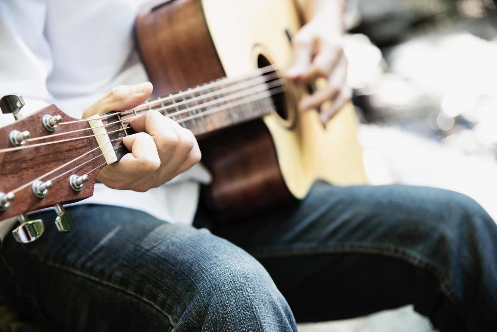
Q1. Measure the fret wire @ (217, 113) for me, longest side. Answer in cm. No need to be exact. Leave out the unit.
A1. 5

Q2. how far away is the guitar neck @ (216, 104) from the camera in this shot
Answer in cm. No need to be exact. Leave out the unit.
A2. 87

